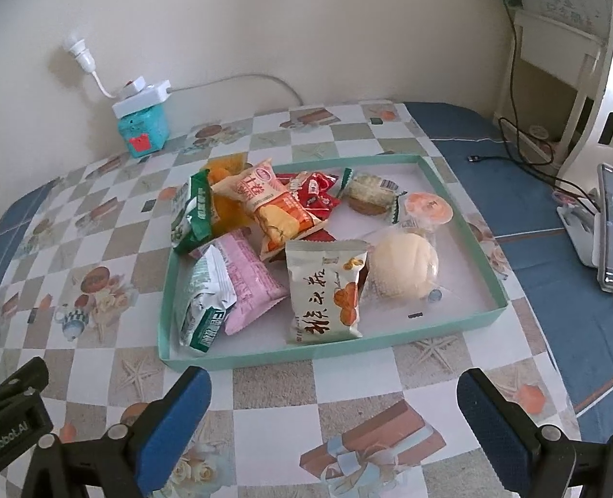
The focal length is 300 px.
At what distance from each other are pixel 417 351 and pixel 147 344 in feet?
0.81

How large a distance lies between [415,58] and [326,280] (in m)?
0.53

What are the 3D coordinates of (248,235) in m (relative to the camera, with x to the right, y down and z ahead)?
(-0.059, -0.014, 0.298)

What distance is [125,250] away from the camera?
0.33 meters

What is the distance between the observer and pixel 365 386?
0.21m

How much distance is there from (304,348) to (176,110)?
54.3 cm

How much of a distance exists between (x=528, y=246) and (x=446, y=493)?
28.5cm

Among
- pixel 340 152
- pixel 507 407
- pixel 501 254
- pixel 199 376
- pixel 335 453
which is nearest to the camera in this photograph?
pixel 507 407

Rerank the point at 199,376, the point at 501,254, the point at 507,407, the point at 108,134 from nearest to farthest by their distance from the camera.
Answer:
the point at 507,407, the point at 199,376, the point at 501,254, the point at 108,134

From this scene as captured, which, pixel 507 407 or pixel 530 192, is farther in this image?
pixel 530 192

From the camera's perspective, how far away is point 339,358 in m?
0.22

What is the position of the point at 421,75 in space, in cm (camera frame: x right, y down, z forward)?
(22.7, -37.2, 51.1)

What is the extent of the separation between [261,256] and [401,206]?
16.8 centimetres

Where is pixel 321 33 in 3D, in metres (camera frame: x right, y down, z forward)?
(0.018, -0.404, 0.446)

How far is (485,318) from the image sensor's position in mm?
210

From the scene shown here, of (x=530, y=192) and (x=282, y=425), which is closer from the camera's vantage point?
(x=282, y=425)

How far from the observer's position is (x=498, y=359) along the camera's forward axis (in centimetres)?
20.4

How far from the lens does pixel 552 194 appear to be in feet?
1.11

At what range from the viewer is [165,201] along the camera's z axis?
0.39 metres

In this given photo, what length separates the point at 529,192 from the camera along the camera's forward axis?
0.35 meters

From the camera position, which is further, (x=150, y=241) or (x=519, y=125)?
(x=519, y=125)

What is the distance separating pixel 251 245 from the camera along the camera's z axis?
11.34 inches

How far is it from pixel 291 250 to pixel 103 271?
260mm
